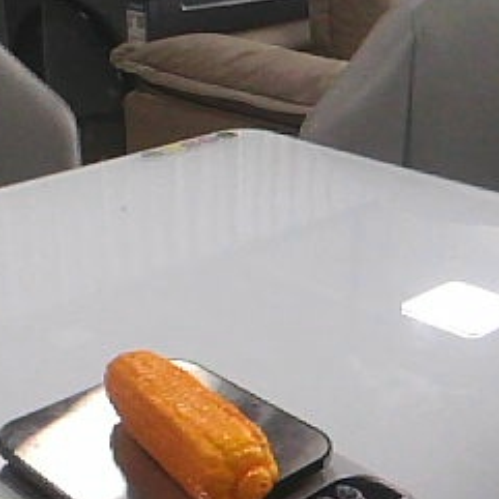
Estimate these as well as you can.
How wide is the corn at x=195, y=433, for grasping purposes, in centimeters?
4.5
